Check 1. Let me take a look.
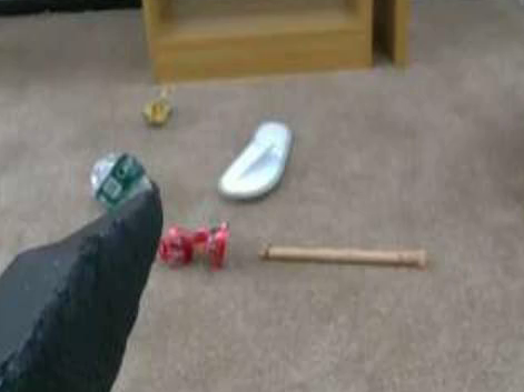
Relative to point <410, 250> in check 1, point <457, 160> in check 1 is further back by 0.228m.
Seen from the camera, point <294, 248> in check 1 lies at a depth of 0.863m.
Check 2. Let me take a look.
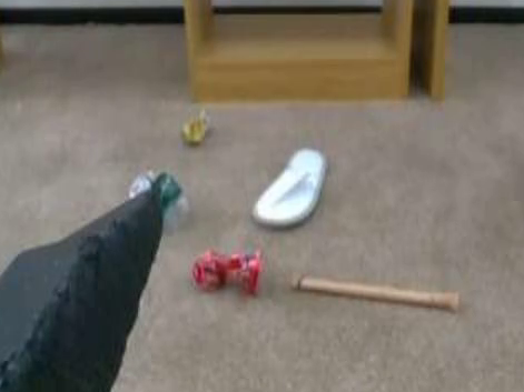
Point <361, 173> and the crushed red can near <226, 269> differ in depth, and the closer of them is the crushed red can near <226, 269>.
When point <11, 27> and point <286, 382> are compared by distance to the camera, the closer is point <286, 382>.
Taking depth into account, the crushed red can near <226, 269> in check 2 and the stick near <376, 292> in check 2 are 0.240m apart.
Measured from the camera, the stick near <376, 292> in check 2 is 0.830m away.
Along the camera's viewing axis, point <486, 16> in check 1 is 1.742m out.
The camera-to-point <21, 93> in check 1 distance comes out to 1.478m.
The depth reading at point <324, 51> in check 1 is 1.423m.
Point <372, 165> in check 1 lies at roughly 1.063m from the camera.
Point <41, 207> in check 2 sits 1.108m from the camera.
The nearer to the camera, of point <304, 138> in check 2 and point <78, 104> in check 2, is point <304, 138> in check 2.
